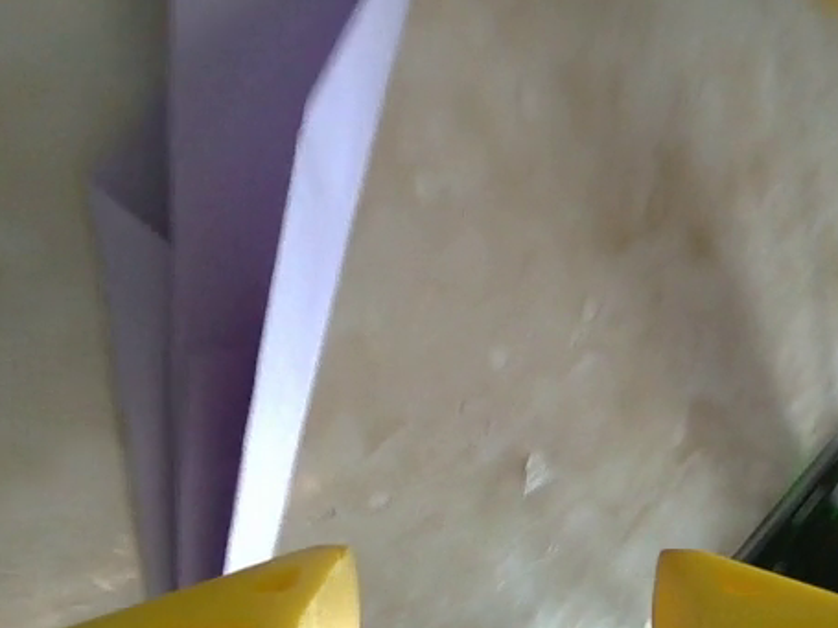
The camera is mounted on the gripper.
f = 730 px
**Question:** The paper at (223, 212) sideways from the fingers: how far? I need it in centimetres.
**Answer:** 5.8 cm left

**Question:** Is the paper beyond where the jaws end up after a 10 cm advance along their pointing direction? Write 1 for yes and 0 for no.
**Answer:** 0

